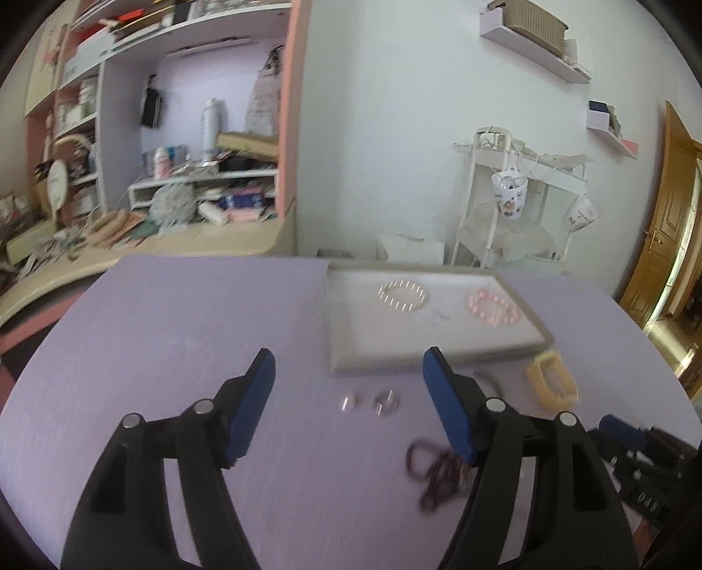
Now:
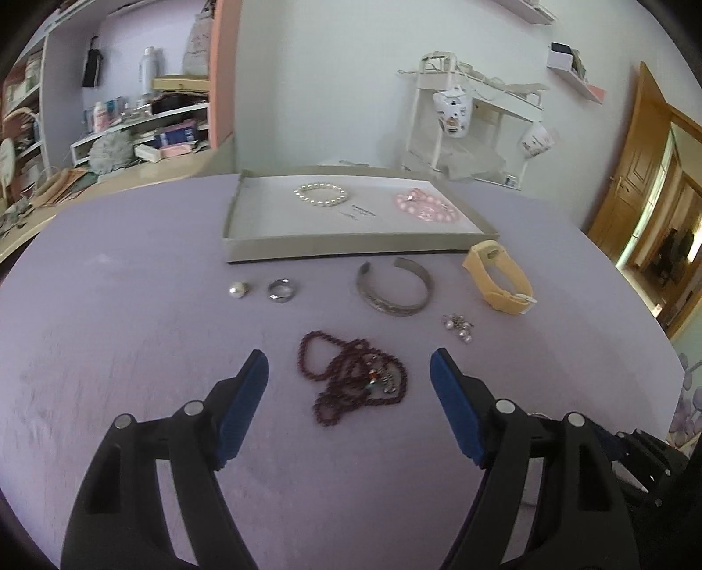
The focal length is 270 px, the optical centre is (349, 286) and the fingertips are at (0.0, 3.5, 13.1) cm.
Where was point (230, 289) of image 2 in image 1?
[342, 403]
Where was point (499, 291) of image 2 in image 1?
[553, 395]
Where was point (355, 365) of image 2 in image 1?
[448, 468]
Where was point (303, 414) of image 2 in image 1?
[411, 506]
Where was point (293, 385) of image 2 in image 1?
[402, 486]
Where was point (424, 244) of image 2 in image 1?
[496, 356]
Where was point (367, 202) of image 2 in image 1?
[443, 304]
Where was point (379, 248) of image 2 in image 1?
[461, 363]
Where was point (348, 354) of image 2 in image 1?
[443, 461]
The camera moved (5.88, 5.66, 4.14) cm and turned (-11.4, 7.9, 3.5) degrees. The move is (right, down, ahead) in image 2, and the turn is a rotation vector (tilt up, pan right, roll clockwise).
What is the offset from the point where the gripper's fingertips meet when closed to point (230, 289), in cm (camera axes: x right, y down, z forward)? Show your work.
Same point in image 1: (342, 403)
Lens distortion: too large to triangulate
Depth: about 19.6 cm
Right of the camera: about -9.3 cm
Down from the camera: about 0.2 cm
Offset = (right, down, depth) - fingertips = (-9.3, 0.2, 19.6) - (0.0, 3.5, 13.1) = (-9.3, -3.3, 6.5) cm
Between the fingers? no
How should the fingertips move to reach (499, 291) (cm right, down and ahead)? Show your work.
Same point in image 1: (553, 395)
Lens distortion: too large to triangulate
Depth: about 21.7 cm
Right of the camera: about 13.5 cm
Down from the camera: about 0.5 cm
Offset = (right, down, depth) - fingertips = (13.5, 0.5, 21.7) - (0.0, 3.5, 13.1) = (13.5, -3.0, 8.6) cm
Between the fingers? no
